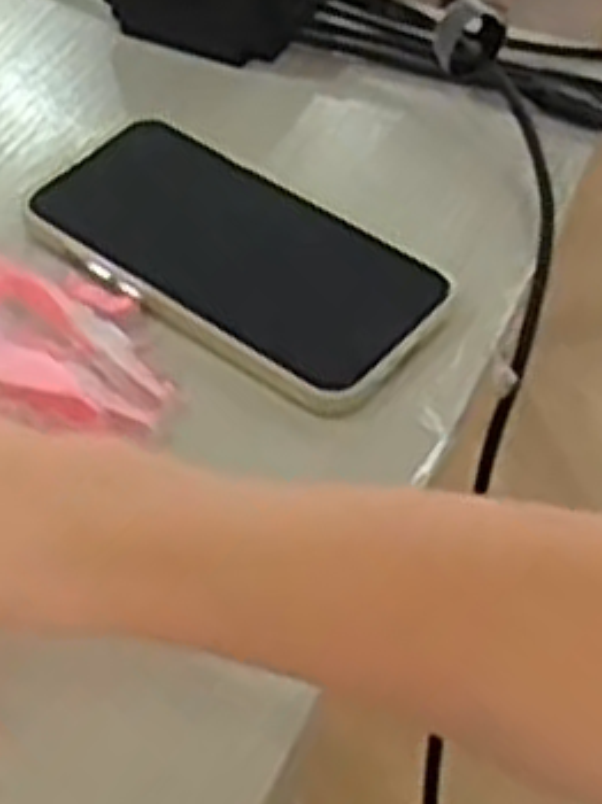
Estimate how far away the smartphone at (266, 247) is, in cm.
51.5
